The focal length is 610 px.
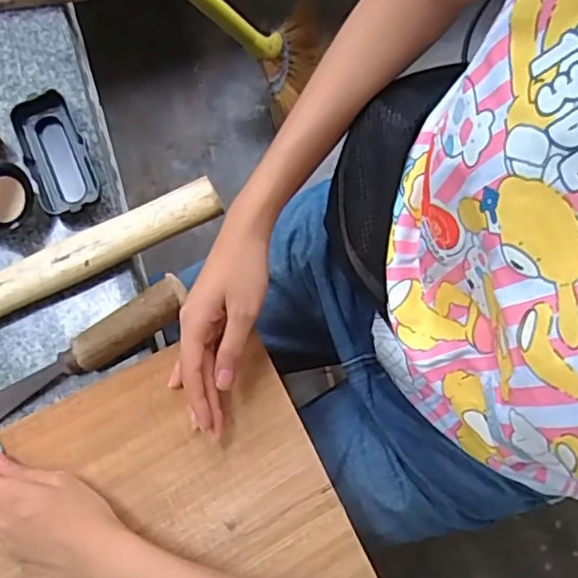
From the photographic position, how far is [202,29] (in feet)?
3.966

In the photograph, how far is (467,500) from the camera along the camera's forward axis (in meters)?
0.546

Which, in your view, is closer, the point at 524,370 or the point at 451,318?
the point at 524,370

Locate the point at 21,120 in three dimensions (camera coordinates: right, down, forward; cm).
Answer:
(-23.4, -14.7, 51.6)

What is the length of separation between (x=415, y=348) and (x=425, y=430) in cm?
14.2

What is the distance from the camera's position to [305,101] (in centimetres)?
44.9

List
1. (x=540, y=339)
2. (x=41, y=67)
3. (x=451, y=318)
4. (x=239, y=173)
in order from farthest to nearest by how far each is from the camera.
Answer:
(x=239, y=173) → (x=41, y=67) → (x=451, y=318) → (x=540, y=339)

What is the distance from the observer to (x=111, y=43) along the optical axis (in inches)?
44.88

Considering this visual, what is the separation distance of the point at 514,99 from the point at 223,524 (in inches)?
14.13

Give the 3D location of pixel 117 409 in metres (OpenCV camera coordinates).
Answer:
(-0.140, 0.098, 0.484)

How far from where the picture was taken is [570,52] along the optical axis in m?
0.261

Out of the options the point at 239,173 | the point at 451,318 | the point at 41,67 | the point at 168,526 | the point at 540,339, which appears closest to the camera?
the point at 540,339

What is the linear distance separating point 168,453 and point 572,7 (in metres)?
0.390

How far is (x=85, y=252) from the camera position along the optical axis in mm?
486

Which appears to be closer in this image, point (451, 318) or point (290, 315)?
point (451, 318)

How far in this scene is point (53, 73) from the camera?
544mm

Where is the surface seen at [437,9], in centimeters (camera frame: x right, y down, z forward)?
(10.5, -20.0, 44.5)

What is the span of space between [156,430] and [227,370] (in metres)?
0.088

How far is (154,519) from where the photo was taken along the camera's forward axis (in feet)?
1.525

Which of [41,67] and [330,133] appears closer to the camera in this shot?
[330,133]

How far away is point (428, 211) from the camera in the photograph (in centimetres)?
37.4

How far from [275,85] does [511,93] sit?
88.5 centimetres

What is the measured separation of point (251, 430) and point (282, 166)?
0.209 meters
